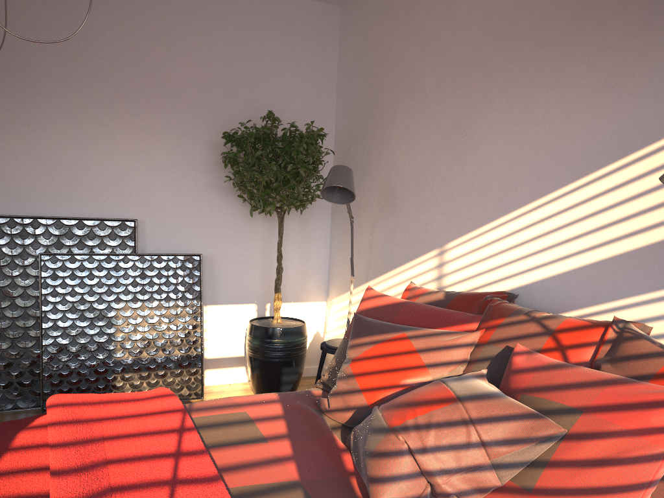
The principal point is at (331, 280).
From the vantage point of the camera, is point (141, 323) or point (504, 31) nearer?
point (504, 31)

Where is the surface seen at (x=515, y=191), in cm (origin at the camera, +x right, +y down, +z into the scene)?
(88, -43, 275)

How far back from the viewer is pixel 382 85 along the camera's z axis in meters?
3.86

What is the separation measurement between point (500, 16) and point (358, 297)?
208 cm

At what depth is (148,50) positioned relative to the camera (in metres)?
3.87

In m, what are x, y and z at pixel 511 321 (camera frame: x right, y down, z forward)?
(0.73, 0.17, 2.35)

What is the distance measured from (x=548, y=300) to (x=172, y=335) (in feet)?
8.23

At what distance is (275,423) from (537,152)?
1.67 metres

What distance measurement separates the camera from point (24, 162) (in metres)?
3.65

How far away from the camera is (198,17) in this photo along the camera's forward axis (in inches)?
157

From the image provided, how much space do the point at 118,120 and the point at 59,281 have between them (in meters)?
1.13

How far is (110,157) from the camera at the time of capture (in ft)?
12.7

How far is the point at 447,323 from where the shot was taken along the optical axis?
2.53 meters

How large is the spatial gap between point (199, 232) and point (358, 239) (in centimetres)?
116

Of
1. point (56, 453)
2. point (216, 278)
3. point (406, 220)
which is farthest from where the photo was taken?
point (216, 278)

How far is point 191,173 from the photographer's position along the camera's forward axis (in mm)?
4099

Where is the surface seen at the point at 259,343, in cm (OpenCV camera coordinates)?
(-50, 43, 397)

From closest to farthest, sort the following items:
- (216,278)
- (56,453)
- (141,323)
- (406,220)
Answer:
(56,453) → (406,220) → (141,323) → (216,278)

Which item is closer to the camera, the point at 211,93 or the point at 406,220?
the point at 406,220

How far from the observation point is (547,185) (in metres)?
2.57

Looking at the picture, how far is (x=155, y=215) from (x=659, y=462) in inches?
135

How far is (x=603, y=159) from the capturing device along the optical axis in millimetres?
2302

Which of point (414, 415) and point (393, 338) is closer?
point (414, 415)
